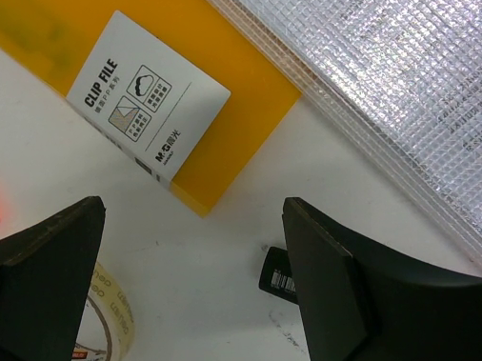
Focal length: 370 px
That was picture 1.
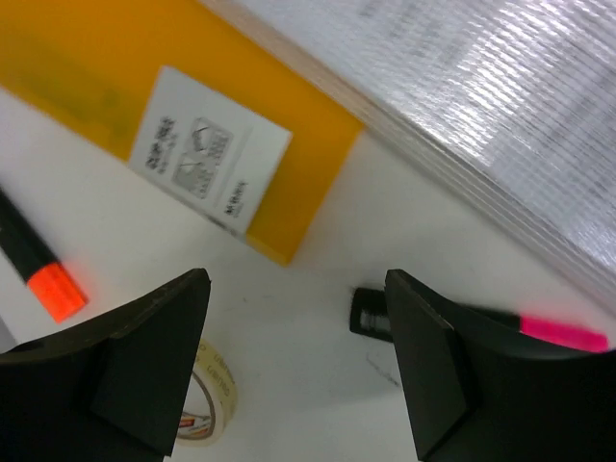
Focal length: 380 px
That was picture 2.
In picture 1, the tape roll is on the left.
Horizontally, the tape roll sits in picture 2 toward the left.
